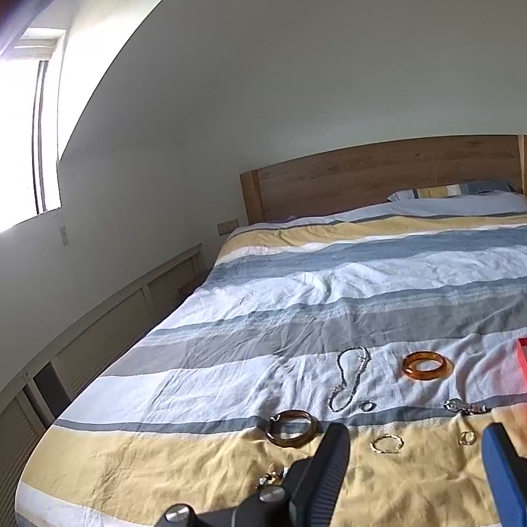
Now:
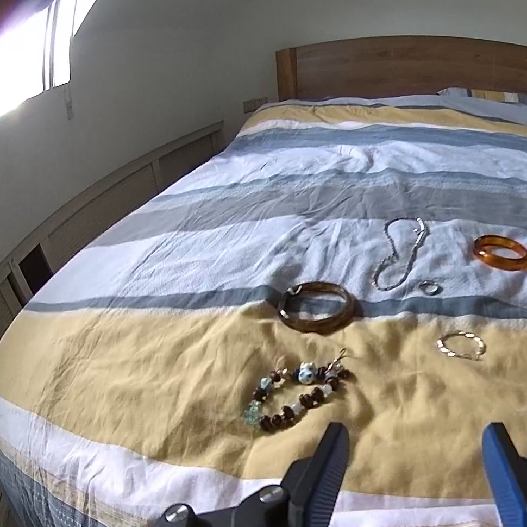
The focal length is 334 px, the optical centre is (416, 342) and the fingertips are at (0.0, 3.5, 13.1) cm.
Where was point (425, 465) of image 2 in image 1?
[358, 520]
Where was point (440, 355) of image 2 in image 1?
[371, 453]
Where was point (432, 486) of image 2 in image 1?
out of view
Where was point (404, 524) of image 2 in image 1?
out of view
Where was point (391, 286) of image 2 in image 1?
[341, 407]
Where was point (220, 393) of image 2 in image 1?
[234, 489]
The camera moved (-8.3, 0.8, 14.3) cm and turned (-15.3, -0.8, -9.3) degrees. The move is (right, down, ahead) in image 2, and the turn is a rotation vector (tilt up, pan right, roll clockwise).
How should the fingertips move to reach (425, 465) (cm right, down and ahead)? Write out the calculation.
Match in image 1: (358, 520)
Lens distortion: too large to triangulate
Depth ≈ 20.2 cm
Right of the camera ≈ 0.6 cm
Down from the camera ≈ 7.9 cm
Offset = (right, down, depth) − fingertips = (0.6, 7.9, 20.2) − (0.0, 3.5, 13.1) = (0.6, 4.4, 7.1) cm
Between the fingers? no
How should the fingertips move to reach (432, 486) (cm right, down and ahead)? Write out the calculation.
Match in image 1: out of view, so can't triangulate
Depth ≈ 19.5 cm
Right of the camera ≈ 1.0 cm
Down from the camera ≈ 9.0 cm
Offset = (right, down, depth) − fingertips = (1.0, 9.0, 19.5) − (0.0, 3.5, 13.1) = (1.0, 5.5, 6.4) cm
Between the fingers? no
